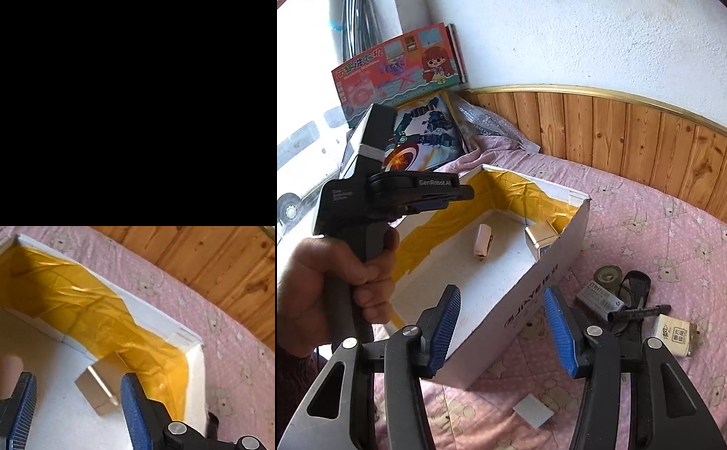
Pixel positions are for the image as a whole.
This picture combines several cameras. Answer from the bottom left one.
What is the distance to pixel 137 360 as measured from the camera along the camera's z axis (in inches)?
12.05

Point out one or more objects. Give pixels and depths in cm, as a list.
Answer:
- box (195, 370): 25.8 cm

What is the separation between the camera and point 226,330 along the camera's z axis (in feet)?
1.84

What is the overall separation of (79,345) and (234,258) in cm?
39.6

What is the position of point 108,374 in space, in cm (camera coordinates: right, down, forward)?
(-3.0, 3.9, 27.2)

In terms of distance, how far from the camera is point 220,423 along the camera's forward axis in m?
0.40

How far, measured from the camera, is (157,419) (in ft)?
0.29

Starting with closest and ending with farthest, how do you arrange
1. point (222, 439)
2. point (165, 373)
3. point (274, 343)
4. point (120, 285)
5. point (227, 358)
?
point (165, 373)
point (222, 439)
point (120, 285)
point (227, 358)
point (274, 343)

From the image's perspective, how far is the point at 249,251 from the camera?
49.4 centimetres

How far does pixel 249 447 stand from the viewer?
0.07m

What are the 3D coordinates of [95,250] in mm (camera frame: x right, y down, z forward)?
(-77, -165, 460)

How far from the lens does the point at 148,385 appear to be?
32.4cm

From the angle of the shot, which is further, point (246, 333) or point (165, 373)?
point (246, 333)

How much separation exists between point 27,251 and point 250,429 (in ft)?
1.54

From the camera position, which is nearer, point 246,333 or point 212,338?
point 212,338

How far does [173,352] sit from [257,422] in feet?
1.03

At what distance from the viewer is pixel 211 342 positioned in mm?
503

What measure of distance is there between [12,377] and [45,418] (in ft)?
0.21
